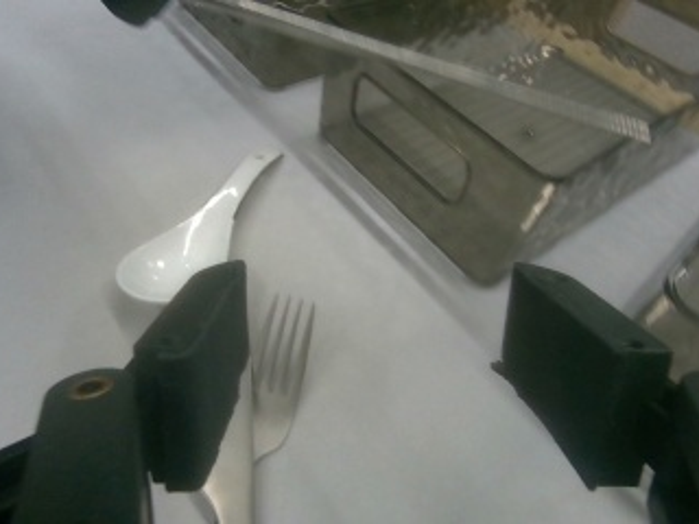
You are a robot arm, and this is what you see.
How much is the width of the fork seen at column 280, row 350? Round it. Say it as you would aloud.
two centimetres
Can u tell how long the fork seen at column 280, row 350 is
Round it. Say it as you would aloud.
seven centimetres
